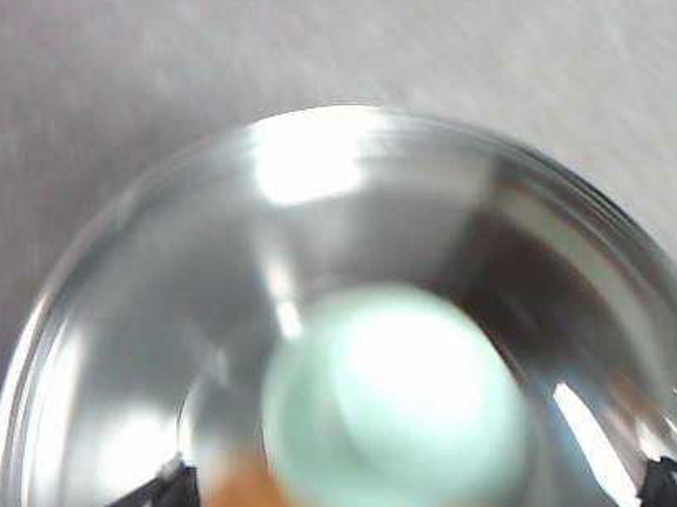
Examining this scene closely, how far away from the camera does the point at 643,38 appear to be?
1.254ft

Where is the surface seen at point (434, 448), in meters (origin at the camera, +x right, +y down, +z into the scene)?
(0.018, 0.036, 0.136)

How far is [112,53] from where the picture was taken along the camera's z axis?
0.368 m

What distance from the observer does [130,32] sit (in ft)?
1.223

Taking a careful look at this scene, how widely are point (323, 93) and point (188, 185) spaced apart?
0.195 m

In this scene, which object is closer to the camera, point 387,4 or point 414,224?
point 414,224

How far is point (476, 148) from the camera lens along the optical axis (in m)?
0.188

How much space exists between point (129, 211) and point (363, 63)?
8.61 inches

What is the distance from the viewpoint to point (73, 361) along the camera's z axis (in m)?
0.172

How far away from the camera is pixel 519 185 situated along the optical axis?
0.615 feet

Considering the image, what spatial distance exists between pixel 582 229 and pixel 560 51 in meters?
0.223

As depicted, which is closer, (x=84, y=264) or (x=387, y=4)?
(x=84, y=264)

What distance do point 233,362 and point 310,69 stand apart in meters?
0.209

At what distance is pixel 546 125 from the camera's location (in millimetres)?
362

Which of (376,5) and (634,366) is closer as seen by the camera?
(634,366)

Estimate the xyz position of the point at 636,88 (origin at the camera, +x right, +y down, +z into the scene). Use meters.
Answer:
(0.150, -0.084, 0.371)

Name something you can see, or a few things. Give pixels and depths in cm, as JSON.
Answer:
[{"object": "blurred knob", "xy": [396, 410], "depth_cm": 13.5}]

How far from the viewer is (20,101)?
0.358 metres
